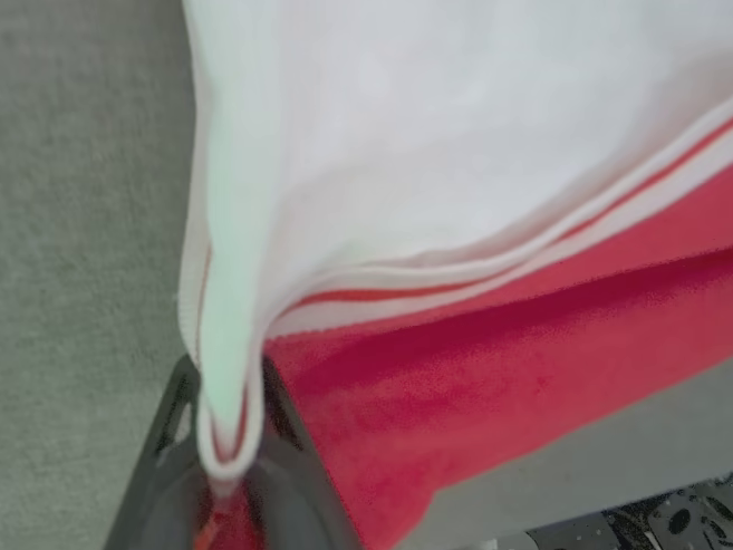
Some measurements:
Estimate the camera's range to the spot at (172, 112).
11.9 centimetres
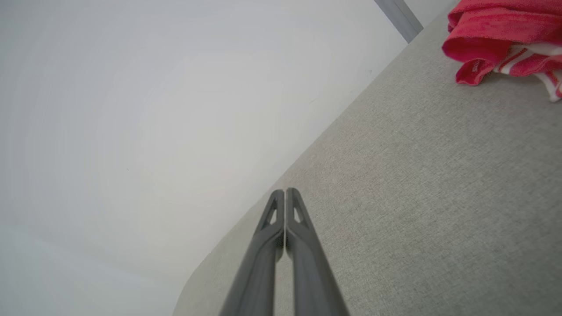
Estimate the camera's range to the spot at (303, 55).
51.6 centimetres
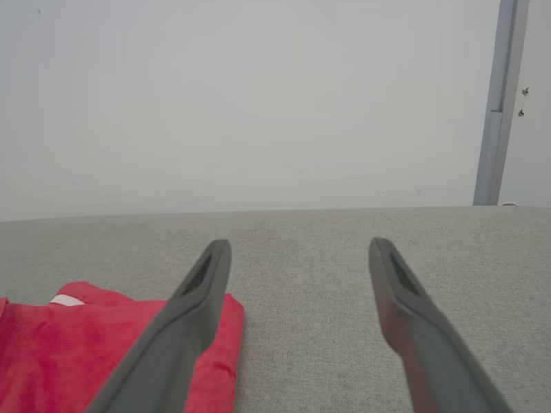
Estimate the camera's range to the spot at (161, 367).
6.8 centimetres
